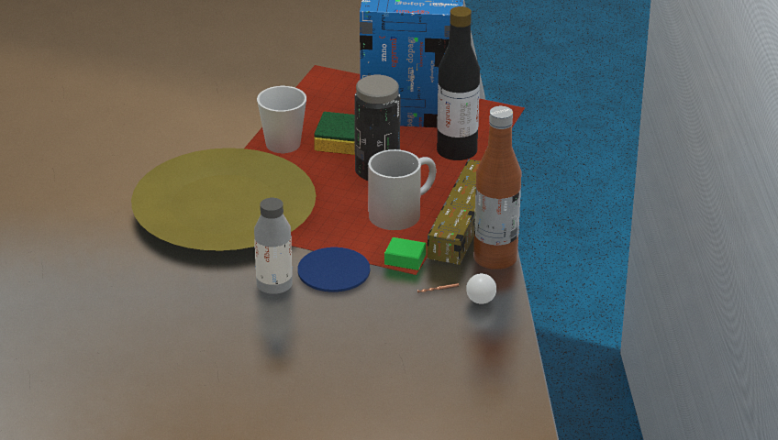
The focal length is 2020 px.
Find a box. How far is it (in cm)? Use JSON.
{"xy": [406, 50], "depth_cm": 296.3}
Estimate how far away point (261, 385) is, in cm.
253.1
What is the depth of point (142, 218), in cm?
280.8
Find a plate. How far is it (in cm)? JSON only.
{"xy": [219, 197], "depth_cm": 287.0}
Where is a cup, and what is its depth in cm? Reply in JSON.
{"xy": [282, 117], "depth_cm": 292.9}
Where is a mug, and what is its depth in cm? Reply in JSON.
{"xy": [396, 188], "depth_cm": 277.2}
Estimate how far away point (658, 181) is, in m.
3.60
